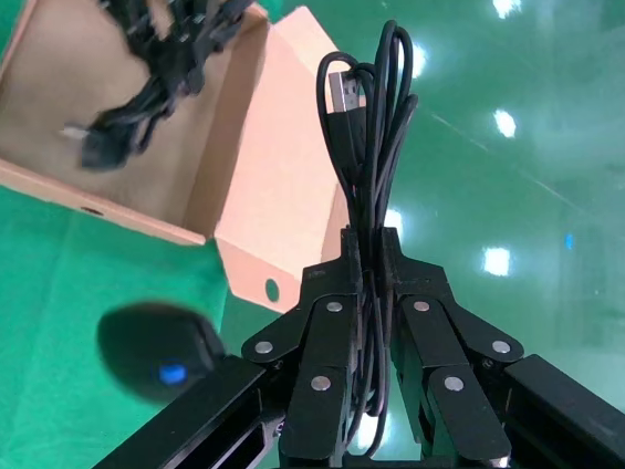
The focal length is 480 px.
1. What is the depth value of pixel (523, 6)?
2.25 metres
2. what is distance of pixel (475, 214) to the camera
1.87 metres
3. the camera and pixel (440, 115) less than 4 metres apart?
yes
4. What's the range from the camera to pixel (501, 105)?
2.05 metres
5. From the camera, how far is pixel (549, 215)?
2.26 metres
6. Camera-to-pixel (219, 59) range?
0.49 metres
7. Based on this photo, what's the distance between pixel (440, 115) and pixel (219, 59)?
1.42 metres
8. What is the Euclidean distance between pixel (501, 105) and pixel (475, 214)?
0.54 metres
